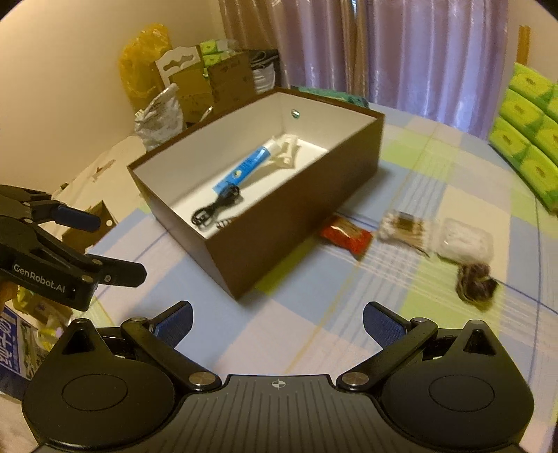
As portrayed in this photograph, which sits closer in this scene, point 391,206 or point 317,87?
point 391,206

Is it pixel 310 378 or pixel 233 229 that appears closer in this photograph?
pixel 310 378

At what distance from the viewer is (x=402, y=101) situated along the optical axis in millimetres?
1187

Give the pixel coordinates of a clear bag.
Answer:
[466, 244]

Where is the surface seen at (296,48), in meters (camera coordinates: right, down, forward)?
(0.129, -1.152, 1.264)

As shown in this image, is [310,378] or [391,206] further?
[391,206]

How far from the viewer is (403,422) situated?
0.130 feet

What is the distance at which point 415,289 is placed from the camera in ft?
0.93

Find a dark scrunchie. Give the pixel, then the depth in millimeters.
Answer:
(475, 286), 240 millimeters

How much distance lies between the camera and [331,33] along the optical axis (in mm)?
1055

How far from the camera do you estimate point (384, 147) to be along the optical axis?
0.48m

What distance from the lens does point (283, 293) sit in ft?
1.01

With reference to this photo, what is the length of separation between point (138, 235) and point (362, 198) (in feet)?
1.24

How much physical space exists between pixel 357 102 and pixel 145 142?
3.095 ft

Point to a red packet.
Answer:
(346, 234)

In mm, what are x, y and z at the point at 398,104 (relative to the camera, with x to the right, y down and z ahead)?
(701, -762, 1211)

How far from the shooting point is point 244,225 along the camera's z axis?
9.74 inches

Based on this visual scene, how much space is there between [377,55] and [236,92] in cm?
78.8

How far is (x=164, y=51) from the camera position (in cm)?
110.8

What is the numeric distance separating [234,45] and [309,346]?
63.56 inches
